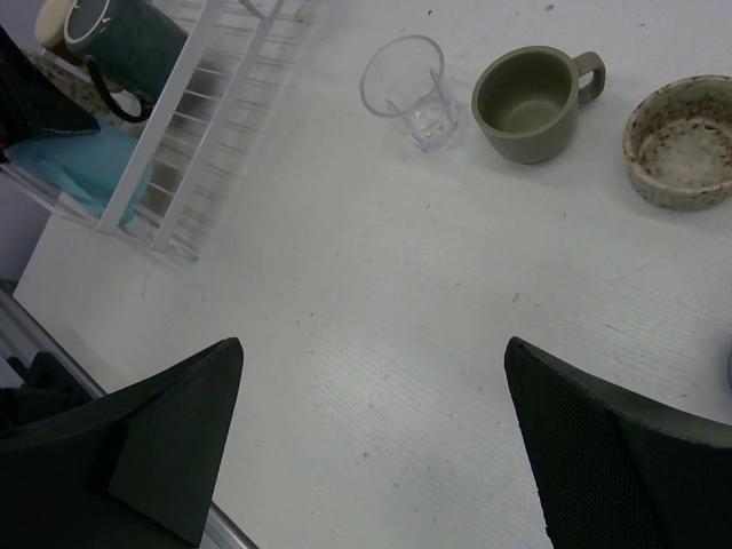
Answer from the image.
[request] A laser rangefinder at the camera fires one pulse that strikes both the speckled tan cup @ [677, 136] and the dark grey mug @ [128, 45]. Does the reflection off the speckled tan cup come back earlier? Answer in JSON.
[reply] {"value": "yes"}
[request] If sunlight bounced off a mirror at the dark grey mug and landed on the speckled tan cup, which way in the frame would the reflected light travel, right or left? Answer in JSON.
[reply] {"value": "right"}
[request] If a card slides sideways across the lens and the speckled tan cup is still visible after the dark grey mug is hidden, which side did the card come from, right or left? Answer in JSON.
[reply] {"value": "left"}
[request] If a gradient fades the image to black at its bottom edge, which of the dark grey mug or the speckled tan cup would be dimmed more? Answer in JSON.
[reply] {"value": "the speckled tan cup"}
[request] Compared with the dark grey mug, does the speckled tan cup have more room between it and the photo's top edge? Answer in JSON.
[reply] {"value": "yes"}
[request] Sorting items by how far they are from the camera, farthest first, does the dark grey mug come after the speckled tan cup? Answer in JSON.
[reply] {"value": "no"}
